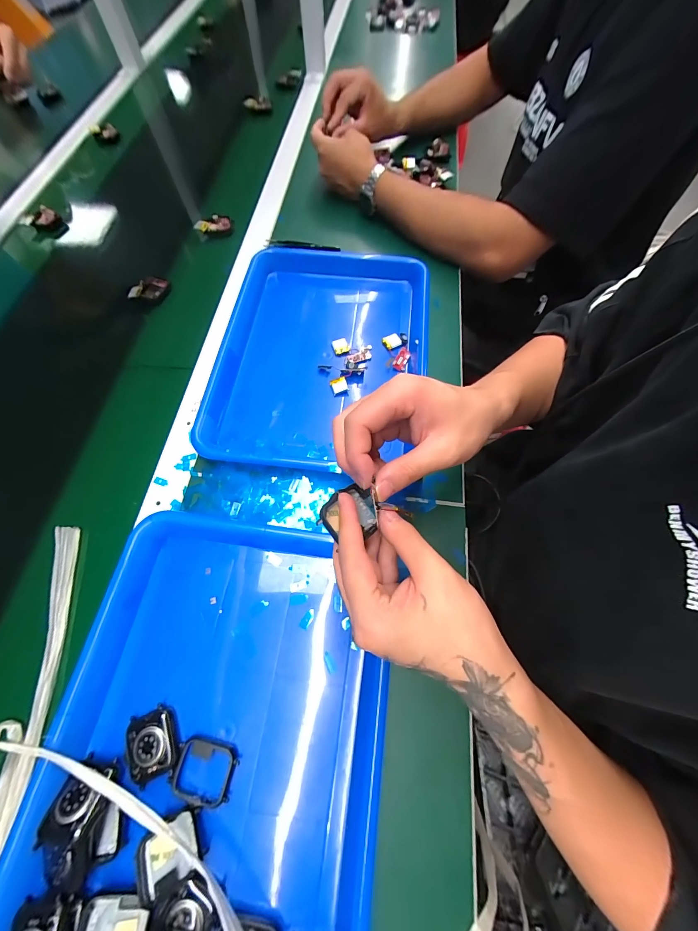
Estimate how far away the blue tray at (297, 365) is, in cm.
40.8
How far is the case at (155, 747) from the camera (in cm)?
25.2
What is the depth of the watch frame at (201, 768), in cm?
24.7
